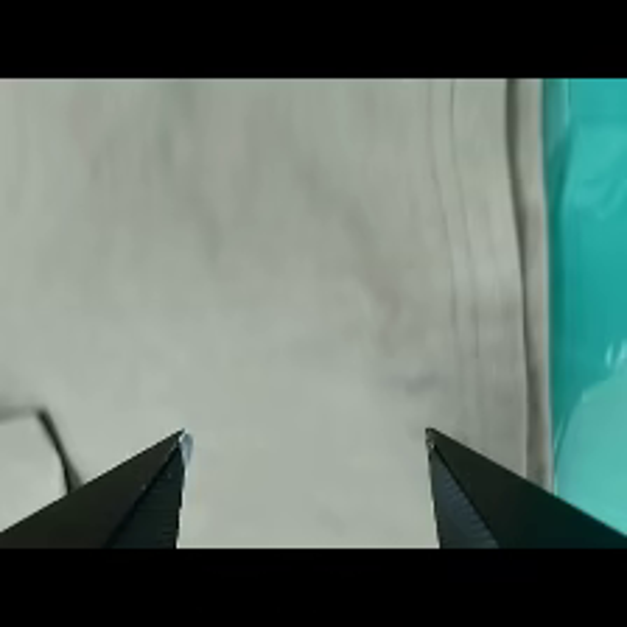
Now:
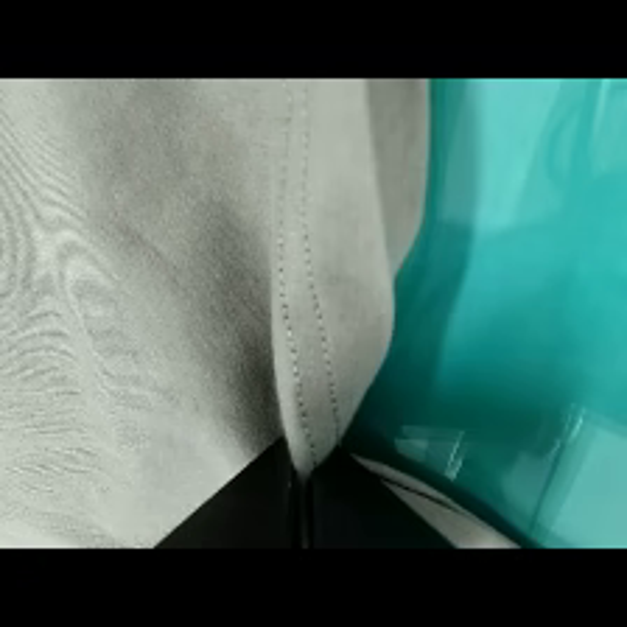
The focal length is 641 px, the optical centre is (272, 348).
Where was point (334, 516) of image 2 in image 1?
on the gripper
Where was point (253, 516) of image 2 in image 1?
on the gripper
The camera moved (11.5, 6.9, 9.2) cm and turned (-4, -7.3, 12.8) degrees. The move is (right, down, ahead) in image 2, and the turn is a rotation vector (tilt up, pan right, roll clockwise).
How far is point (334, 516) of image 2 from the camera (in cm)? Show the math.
In image 1: it moves with the camera, so can't triangulate
Estimated depth ~ 11.5 cm
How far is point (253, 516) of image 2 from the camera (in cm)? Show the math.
In image 1: it moves with the camera, so can't triangulate
Estimated depth ~ 11.5 cm
